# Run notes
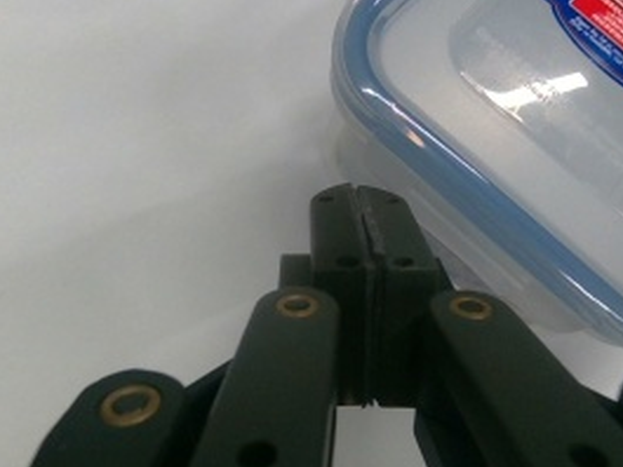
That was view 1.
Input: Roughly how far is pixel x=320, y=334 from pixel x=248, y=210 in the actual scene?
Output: 7.0 cm
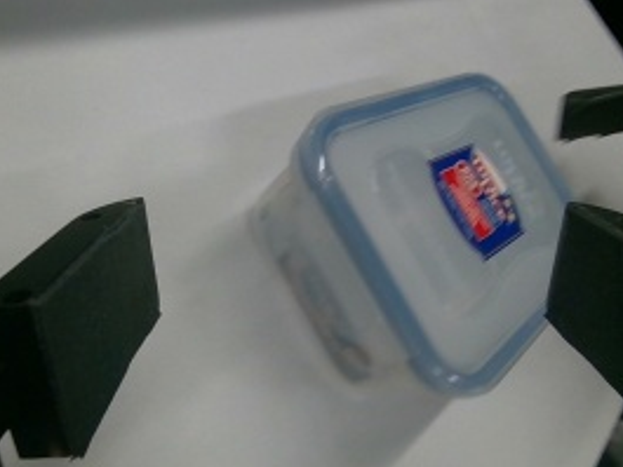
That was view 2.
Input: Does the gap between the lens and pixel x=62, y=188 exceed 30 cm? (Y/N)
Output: N
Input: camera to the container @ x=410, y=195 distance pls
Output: 15.3 cm
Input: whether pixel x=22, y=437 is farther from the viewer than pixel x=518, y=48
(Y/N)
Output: N
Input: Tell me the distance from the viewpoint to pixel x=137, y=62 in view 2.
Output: 18.1 cm
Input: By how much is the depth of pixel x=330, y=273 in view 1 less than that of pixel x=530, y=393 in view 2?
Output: 13.9 cm
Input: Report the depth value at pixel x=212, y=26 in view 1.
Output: 14.8 cm
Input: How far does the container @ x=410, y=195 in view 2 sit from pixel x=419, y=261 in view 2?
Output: 2.1 cm
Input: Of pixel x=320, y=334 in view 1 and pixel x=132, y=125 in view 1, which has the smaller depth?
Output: pixel x=320, y=334 in view 1
